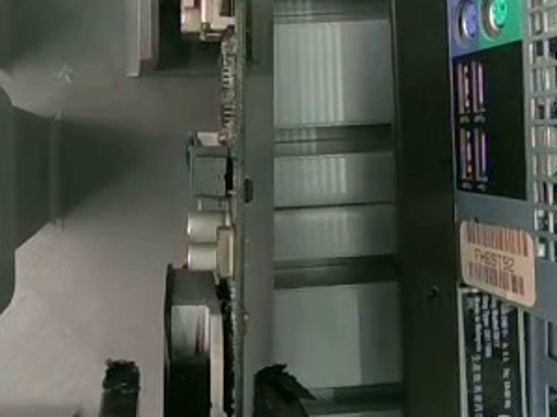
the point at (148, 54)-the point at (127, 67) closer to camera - The point at (148, 54).
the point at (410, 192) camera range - 21.5cm.
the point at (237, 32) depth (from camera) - 13.4cm.
